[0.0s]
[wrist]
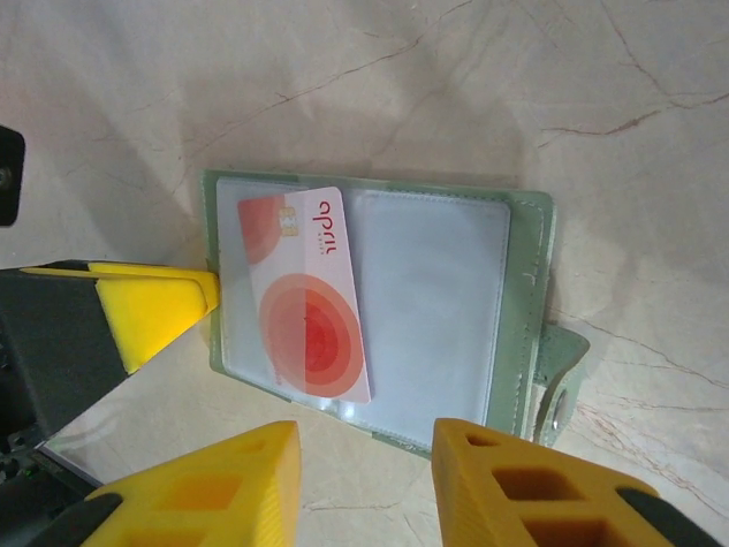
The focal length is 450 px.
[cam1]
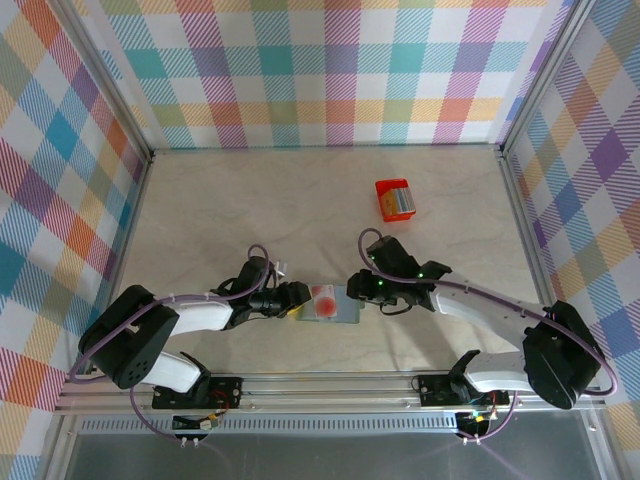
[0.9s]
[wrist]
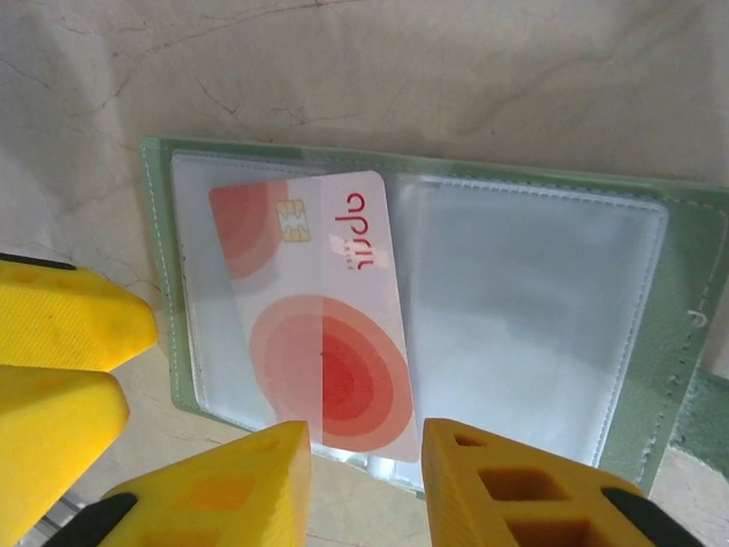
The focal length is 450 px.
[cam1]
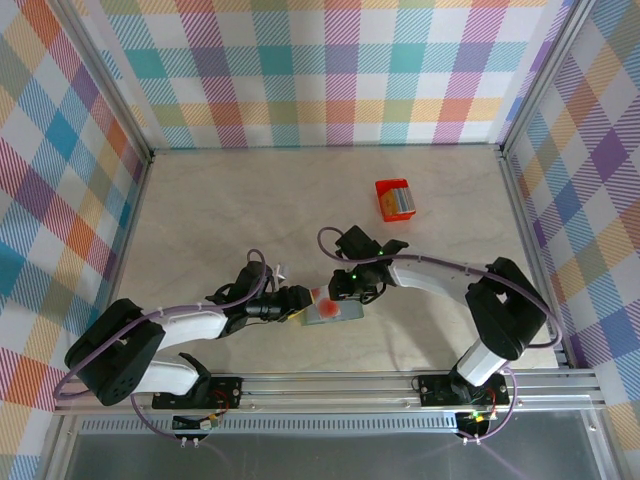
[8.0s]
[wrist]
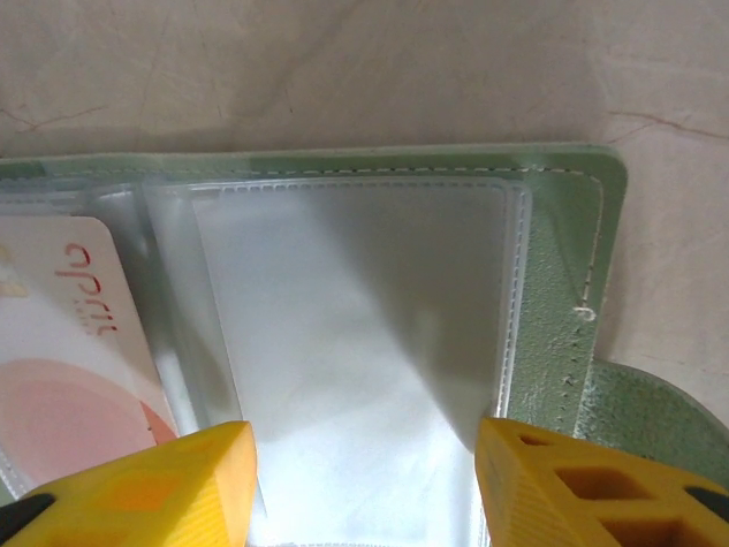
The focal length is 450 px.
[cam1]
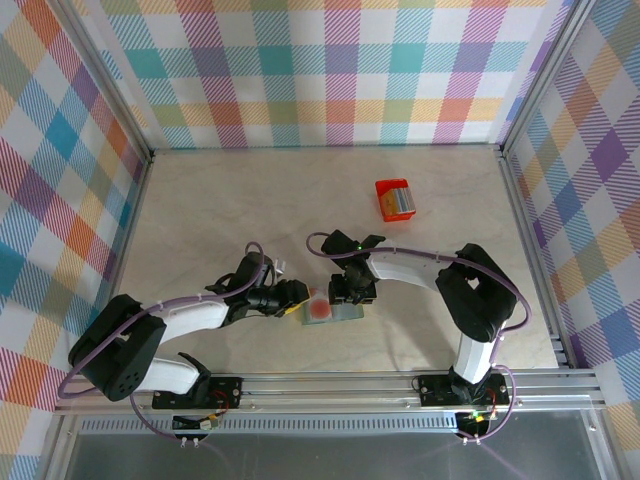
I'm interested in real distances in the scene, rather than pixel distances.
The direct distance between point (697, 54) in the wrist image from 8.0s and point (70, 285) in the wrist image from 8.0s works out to 0.110 m.
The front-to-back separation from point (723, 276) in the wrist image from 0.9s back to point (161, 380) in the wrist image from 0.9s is 0.099 m.
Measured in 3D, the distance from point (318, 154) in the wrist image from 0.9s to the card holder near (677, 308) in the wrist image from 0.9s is 0.092 m.
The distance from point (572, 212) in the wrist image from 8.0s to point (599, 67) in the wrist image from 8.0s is 0.021 m.
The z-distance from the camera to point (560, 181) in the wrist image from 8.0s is 0.070 m.
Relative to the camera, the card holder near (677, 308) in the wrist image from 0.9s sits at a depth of 0.095 m.
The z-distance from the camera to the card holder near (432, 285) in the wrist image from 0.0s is 0.158 m.
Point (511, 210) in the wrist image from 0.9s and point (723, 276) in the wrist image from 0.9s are 0.043 m apart.
